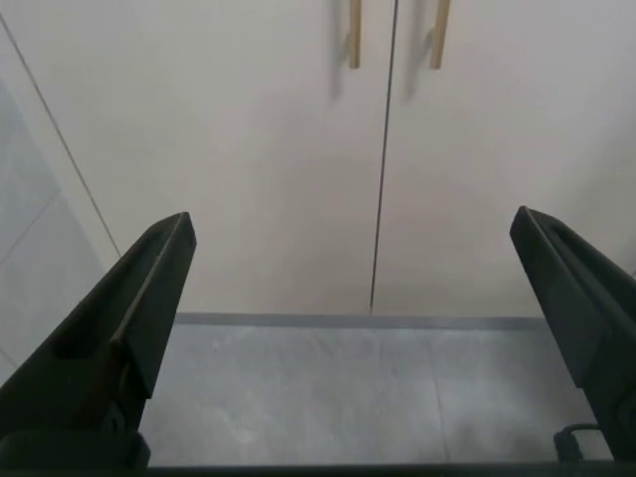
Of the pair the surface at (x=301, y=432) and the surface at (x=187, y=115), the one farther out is the surface at (x=301, y=432).
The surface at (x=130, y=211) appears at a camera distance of 54.2cm.
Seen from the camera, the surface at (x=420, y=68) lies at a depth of 40.9cm.
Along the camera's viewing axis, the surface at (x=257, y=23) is 38.6cm out.
